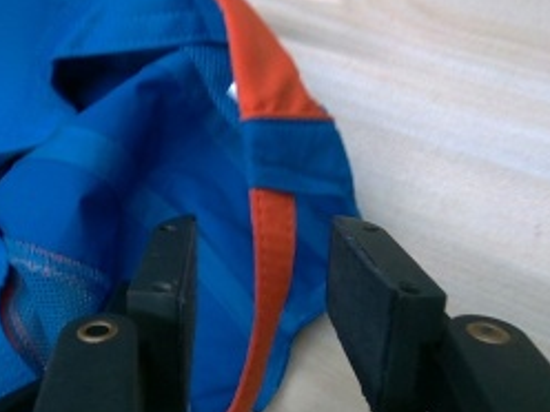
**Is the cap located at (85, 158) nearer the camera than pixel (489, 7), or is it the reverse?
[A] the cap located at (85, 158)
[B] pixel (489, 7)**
[A] the cap located at (85, 158)

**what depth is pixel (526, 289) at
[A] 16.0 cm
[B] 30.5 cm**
[A] 16.0 cm

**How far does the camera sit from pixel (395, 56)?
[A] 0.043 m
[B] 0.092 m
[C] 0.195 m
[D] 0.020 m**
[C] 0.195 m

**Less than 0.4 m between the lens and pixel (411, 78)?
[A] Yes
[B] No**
[A] Yes

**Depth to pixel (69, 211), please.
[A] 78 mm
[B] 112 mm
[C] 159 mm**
[C] 159 mm

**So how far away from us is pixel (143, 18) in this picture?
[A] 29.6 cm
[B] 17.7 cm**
[B] 17.7 cm

